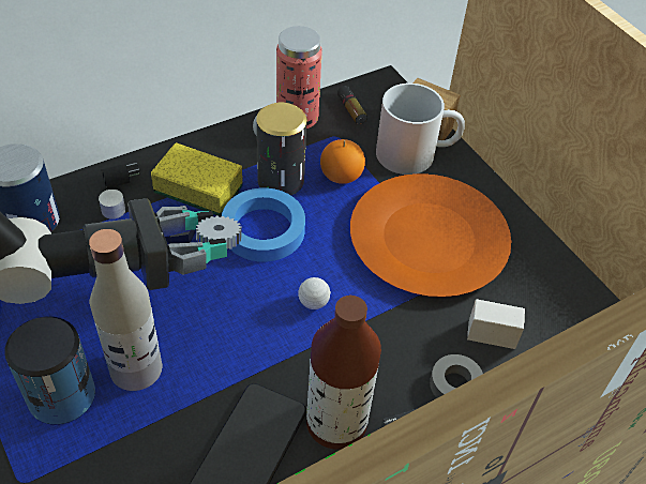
Query: So how far away from us is the bottle at (342, 376) in this picture (inches)? A rough figure will do. Answer in a sentence.
Result: From where the picture was taken, the bottle at (342, 376) is about 31 inches away.
Query: What is the depth value of the spot at (401, 372) (inches)? A rough figure will do. Answer in a sentence.
Result: From the lens, the spot at (401, 372) is about 39 inches away.
Query: Is the spot at (54, 58) nearer the camera than the can at (281, 147) is?
Result: No.
Query: Is the ball at (314, 293) less than 24 inches from the camera?
Result: No.
Query: For this image, determine the depth of the spot at (534, 187). Report lengths in inches. A rough figure will do. Answer in a sentence.
Result: The range from the camera to the spot at (534, 187) is 55 inches.
Query: Depth reading at the spot at (145, 261) (inches)? A rough figure will do. Answer in a sentence.
Result: The camera is separated from the spot at (145, 261) by 36 inches.
